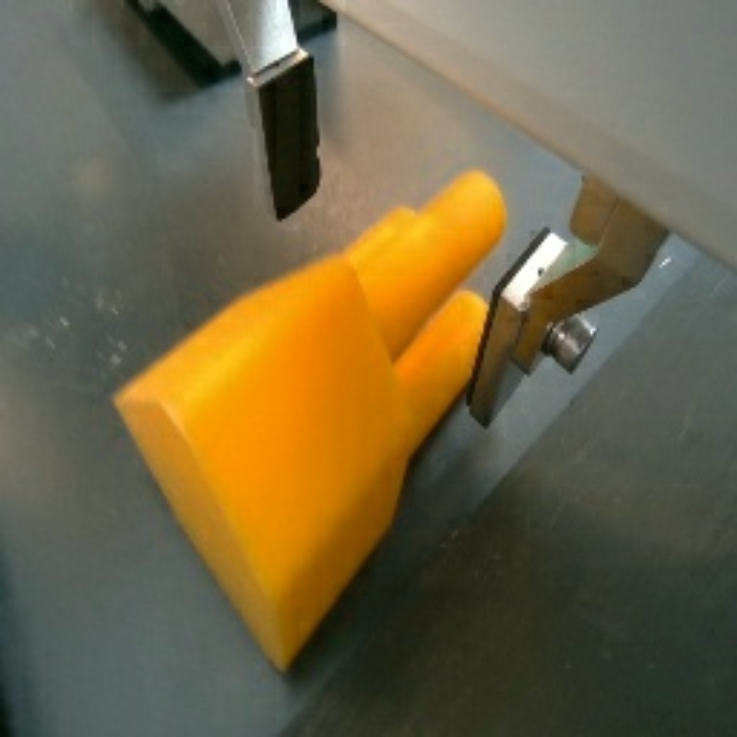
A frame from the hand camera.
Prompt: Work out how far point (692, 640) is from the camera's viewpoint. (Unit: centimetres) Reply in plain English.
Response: Roughly 7.1 centimeters from the viewpoint.

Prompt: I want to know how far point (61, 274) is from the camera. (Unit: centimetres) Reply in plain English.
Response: Looks like 17.1 centimeters.

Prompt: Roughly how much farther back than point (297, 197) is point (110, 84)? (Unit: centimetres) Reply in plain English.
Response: It's 7.4 centimeters deeper.

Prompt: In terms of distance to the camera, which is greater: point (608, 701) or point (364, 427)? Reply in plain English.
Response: Point (364, 427) sits farther back.

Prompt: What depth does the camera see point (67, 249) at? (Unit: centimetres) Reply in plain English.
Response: I'd estimate 17.7 centimeters.

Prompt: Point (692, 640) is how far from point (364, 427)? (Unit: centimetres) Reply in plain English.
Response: Close to 6.0 centimeters.

